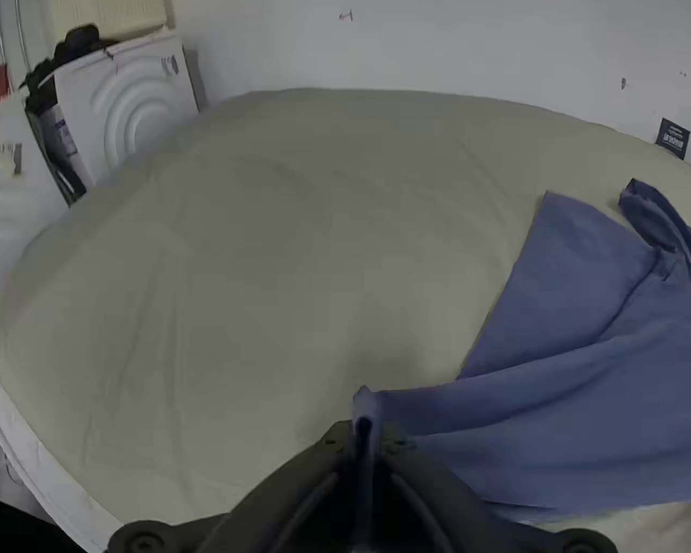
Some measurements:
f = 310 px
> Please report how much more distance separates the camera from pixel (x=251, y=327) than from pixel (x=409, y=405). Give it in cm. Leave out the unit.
6.5
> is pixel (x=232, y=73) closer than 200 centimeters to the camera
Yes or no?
Yes
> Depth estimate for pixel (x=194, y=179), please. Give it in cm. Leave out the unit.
45.0
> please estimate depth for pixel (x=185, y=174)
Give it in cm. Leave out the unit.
47.3
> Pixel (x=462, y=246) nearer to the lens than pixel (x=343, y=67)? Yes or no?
Yes
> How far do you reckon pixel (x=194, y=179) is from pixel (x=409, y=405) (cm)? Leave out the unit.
46.9
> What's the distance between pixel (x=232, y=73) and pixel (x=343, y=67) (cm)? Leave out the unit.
45.3
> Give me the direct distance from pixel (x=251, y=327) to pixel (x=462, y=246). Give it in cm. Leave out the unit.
19.8
